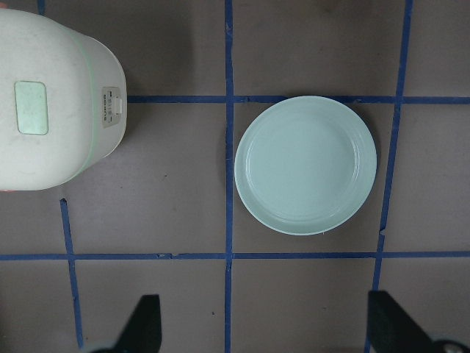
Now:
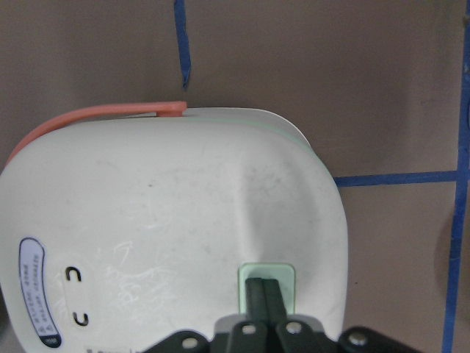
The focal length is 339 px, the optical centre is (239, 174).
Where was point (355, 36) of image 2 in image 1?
out of view
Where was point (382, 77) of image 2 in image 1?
[175, 27]
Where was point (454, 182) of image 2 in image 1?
[225, 104]
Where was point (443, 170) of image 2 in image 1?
[217, 95]
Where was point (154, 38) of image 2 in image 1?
out of view
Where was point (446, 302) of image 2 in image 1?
[226, 191]
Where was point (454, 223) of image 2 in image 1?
[227, 133]
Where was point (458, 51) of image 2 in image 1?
[221, 14]
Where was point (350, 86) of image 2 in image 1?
[155, 31]
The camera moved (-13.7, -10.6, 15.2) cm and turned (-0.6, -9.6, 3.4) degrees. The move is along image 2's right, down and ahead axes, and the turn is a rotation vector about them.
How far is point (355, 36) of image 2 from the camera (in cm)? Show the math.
Same point in image 1: out of view, so can't triangulate
Depth by eye ≈ 27.4 cm
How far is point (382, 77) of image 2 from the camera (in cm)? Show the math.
Same point in image 1: (175, 27)
Lens distortion: small
With the camera's turn undone = (175, 27) rotated by (0.6, 9.6, -3.4) degrees = (224, 28)
Parallax in x = 224 - 382 = -158 px
Pixels from centre = 224 - 239 = -15 px
Depth = (focal length · move right - pixels from centre · move ahead) / parallax = (339 · (-13.7) - (-15) · 15.2) / (-158) = (-4644.3 - (-228)) / (-158) = -4416.3 / (-158) = 28.0 cm
